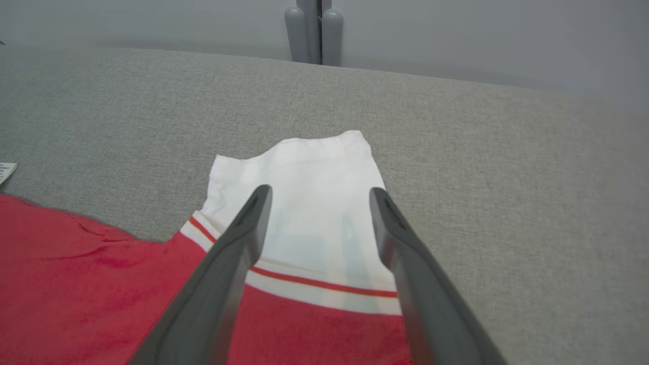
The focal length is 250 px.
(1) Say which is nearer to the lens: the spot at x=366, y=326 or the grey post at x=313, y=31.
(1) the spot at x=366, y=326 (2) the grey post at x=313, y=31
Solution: 1
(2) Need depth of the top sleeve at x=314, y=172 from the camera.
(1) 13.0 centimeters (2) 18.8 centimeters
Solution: 2
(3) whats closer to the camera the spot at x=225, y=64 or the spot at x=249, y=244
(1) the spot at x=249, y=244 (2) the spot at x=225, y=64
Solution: 1
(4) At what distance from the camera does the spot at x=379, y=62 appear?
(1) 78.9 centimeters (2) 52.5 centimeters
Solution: 2
